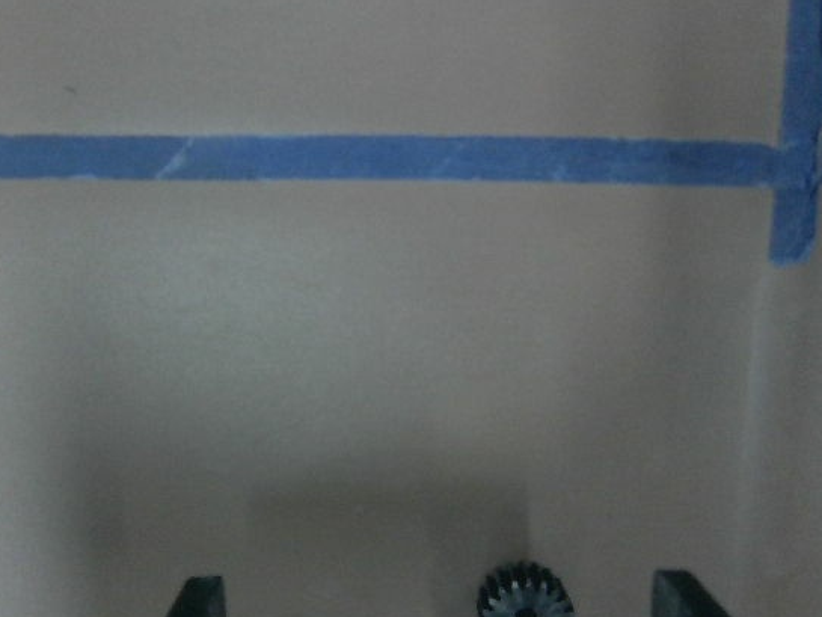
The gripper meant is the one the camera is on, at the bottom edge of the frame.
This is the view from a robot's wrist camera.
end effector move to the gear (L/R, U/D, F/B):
right by 0.8 in, down by 0.2 in and forward by 0.1 in
